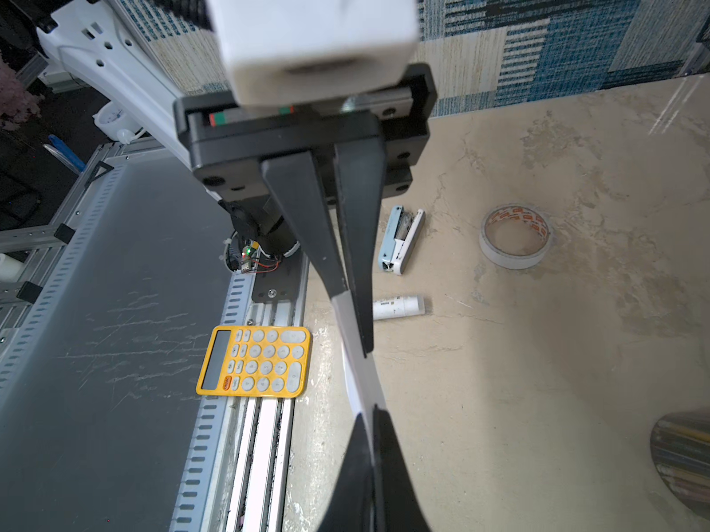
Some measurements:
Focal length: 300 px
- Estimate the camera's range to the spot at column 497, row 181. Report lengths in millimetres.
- The spot at column 497, row 181 has a depth from the camera of 474 millimeters.
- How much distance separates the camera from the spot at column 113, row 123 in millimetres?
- In camera coordinates, the spot at column 113, row 123 has a depth of 755 millimeters.
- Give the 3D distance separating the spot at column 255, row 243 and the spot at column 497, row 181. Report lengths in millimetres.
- Measured point to point, the spot at column 255, row 243 and the spot at column 497, row 181 are 407 millimeters apart.
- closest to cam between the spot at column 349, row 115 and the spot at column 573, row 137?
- Checking the spot at column 349, row 115 against the spot at column 573, row 137, the one with less depth is the spot at column 349, row 115.
